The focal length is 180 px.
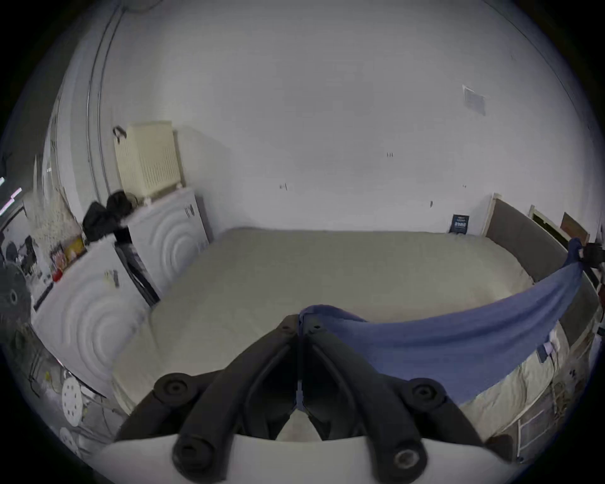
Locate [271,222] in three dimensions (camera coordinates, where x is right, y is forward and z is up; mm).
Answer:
(-216, 1191, 137)

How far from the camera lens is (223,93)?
30.63 inches

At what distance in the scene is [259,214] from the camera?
1173 millimetres

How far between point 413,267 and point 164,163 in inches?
60.49

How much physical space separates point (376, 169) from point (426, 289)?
700 millimetres

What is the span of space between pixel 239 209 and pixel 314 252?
0.64 m

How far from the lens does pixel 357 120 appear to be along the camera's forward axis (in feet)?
2.64

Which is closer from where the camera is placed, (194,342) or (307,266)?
(194,342)

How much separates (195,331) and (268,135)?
1035 mm

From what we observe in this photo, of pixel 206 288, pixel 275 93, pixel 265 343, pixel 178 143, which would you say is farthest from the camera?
pixel 178 143

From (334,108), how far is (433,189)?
0.78 m

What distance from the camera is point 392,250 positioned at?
0.86 meters

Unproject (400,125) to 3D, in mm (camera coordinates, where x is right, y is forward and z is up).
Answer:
(553, 768, 665)

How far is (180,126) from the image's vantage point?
893 millimetres

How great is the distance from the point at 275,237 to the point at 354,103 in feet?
2.96

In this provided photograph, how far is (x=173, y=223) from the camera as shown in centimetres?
83.9

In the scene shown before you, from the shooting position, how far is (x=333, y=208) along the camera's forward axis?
3.539ft

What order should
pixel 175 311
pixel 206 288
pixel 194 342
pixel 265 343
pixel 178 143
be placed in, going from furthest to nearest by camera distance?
pixel 178 143 > pixel 206 288 > pixel 175 311 > pixel 194 342 > pixel 265 343

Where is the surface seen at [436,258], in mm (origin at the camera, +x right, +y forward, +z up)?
(696, 760, -84)

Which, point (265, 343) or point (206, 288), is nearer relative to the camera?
point (265, 343)

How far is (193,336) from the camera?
0.48 metres

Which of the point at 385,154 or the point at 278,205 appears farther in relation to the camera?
the point at 278,205

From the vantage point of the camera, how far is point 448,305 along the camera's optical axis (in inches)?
19.79
